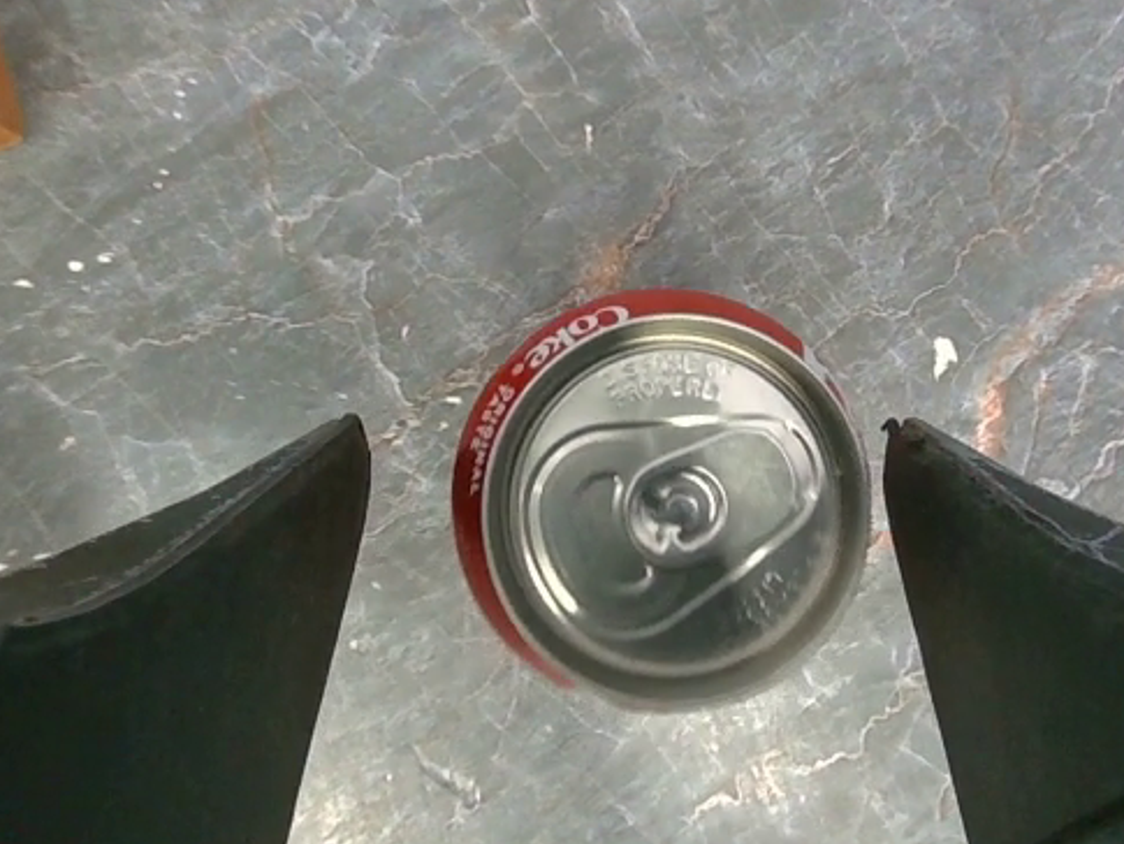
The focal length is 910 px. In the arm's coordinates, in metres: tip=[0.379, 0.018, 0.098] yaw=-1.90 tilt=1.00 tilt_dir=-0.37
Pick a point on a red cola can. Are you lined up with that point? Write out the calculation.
Red cola can: pixel (670, 497)
Where the gripper would land, going straight down: (623, 450)
Offset right in the picture ~ 0.005 m
Offset up in the picture ~ -0.007 m
Picture right, in the arm's axes = (cos(yaw), sin(yaw)) = (cos(-1.90), sin(-1.90)) = (-0.323, -0.946)
Picture up, in the arm's axes = (-sin(yaw), cos(yaw)) = (0.946, -0.323)
Move = offset right * picture right + offset up * picture up = 0.005 * (-0.323, -0.946) + (-0.007) * (0.946, -0.323) = (-0.008, -0.002) m
New position = tip + move = (0.379, 0.018) + (-0.008, -0.002) = (0.371, 0.016) m
Distance to move = sqrt((-0.008)**2 + (-0.002)**2) = 0.008 m
Lined up (within 0.02 m)? 0.008 < 0.02, so yes
